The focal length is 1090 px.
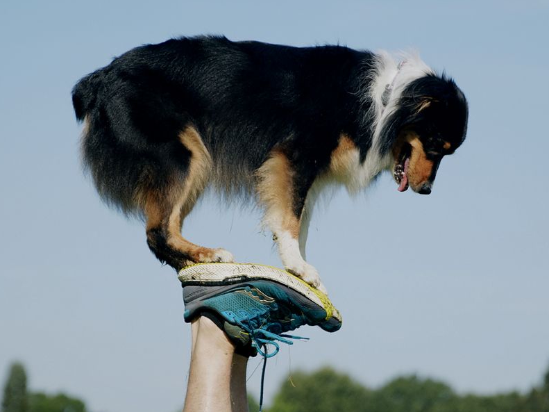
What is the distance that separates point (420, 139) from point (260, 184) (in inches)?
42.3

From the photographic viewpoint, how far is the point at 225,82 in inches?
242

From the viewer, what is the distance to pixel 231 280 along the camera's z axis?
12.6 feet

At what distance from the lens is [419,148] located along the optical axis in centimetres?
659

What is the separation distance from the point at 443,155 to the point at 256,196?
1.19m

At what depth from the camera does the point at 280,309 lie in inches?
158

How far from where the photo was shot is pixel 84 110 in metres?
6.31

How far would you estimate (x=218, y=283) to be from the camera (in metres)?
3.84

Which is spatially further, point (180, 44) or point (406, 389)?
point (406, 389)

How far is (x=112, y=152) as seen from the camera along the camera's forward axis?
6.02 metres

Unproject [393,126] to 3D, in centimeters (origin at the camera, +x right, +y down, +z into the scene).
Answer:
(71, -48, 647)

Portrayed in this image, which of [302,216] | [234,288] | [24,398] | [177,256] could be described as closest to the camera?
[234,288]

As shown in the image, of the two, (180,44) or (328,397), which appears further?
(328,397)

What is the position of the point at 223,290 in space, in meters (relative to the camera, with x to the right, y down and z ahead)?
(-0.18, 0.29, 3.81)

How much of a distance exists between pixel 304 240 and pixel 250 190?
482 millimetres

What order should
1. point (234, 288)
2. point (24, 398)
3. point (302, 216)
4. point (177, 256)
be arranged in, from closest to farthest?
point (234, 288), point (177, 256), point (302, 216), point (24, 398)

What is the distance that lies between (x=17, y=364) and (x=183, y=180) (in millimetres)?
64727

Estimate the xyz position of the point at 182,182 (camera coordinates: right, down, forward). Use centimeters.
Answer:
(-49, -13, 585)

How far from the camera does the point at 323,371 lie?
235ft

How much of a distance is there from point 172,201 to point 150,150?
0.35 meters

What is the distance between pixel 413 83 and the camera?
21.4 feet

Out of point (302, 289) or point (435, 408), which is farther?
point (435, 408)

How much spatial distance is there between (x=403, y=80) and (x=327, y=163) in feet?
2.34
